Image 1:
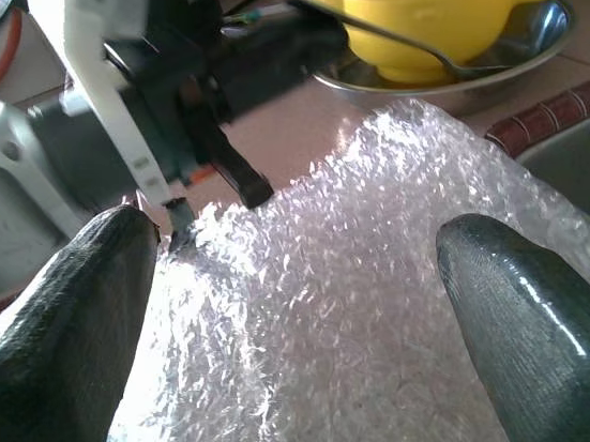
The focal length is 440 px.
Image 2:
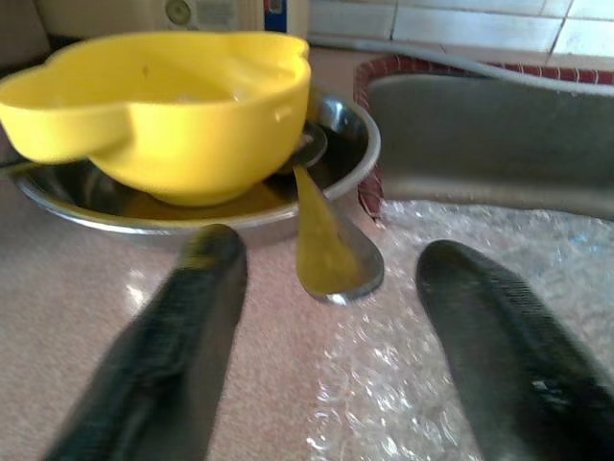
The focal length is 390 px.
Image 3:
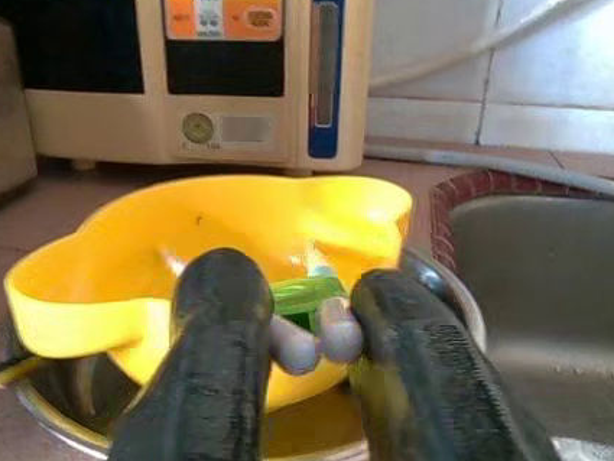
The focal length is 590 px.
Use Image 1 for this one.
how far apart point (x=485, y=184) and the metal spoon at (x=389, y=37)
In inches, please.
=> 4.6 inches
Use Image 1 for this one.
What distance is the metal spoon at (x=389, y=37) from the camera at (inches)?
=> 9.2 inches
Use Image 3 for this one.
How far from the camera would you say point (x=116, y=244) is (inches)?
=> 7.9 inches
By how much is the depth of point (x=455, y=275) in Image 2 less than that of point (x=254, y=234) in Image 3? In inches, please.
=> 6.1 inches
